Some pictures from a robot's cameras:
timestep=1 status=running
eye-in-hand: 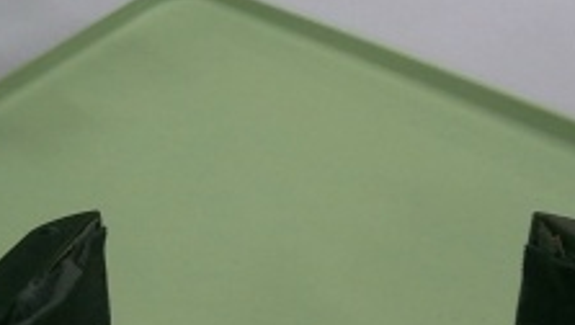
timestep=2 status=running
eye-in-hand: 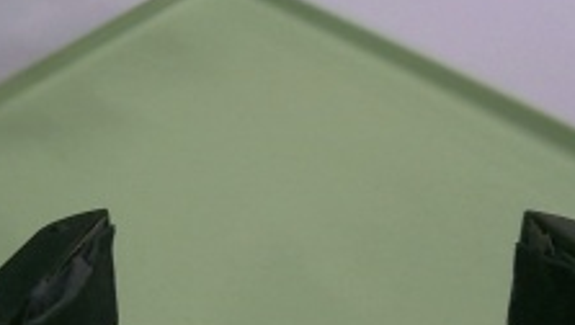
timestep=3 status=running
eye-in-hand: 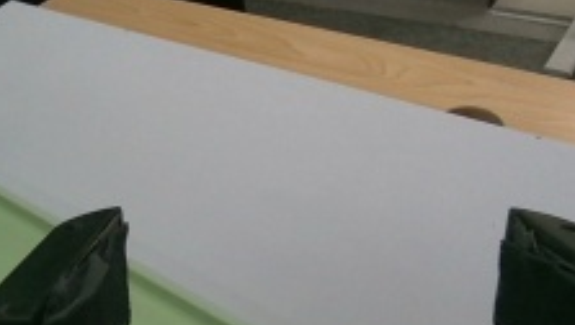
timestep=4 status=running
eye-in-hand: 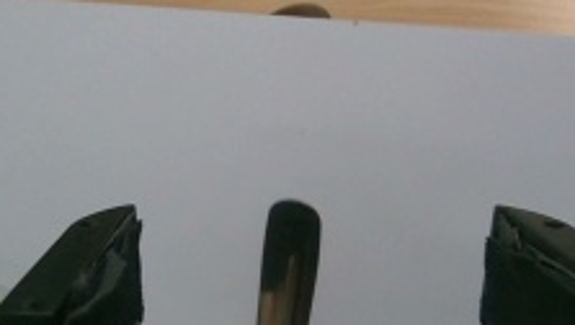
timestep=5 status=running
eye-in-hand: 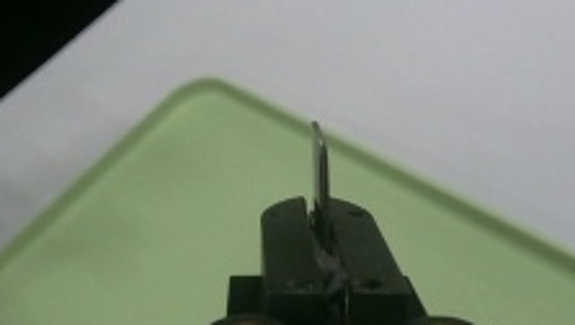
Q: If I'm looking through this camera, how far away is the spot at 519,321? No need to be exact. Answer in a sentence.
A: The spot at 519,321 sits 27 cm from the camera.
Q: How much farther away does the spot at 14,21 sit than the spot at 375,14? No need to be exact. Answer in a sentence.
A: In this image, the spot at 14,21 is behind the spot at 375,14 by roughly 52 cm.
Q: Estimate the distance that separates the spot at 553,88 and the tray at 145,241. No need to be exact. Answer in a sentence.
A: The real-world distance between the spot at 553,88 and the tray at 145,241 is approximately 28 cm.
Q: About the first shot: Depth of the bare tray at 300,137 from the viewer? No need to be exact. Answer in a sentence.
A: The range from the camera to the bare tray at 300,137 is 29 cm.
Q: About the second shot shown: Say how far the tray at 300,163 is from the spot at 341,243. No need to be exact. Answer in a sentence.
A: distance from the tray at 300,163 to the spot at 341,243 is roughly 5 cm
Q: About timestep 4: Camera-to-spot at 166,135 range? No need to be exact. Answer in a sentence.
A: From the lens, the spot at 166,135 is about 31 cm away.
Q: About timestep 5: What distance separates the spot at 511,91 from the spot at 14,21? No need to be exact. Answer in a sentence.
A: The real-world distance between the spot at 511,91 and the spot at 14,21 is approximately 89 cm.
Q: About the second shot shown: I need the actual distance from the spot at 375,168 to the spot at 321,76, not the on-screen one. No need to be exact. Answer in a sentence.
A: The spot at 375,168 and the spot at 321,76 are 8 cm apart.
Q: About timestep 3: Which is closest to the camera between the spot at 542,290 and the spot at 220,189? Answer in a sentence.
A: Measured from the camera, the closer of the spot at 542,290 and the spot at 220,189 is the spot at 542,290.
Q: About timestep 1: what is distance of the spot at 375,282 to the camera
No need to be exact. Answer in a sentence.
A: In camera coordinates, the spot at 375,282 has a depth of 22 cm.
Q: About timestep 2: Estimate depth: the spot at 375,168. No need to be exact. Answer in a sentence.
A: The camera sees the spot at 375,168 at a depth of 27 cm.
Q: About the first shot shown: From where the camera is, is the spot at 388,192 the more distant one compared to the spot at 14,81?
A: no
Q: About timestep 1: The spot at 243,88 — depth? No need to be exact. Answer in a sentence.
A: Looking through the camera, the spot at 243,88 is about 33 cm away.
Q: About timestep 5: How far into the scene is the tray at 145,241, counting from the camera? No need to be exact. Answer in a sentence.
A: Looking through the camera, the tray at 145,241 is about 38 cm away.
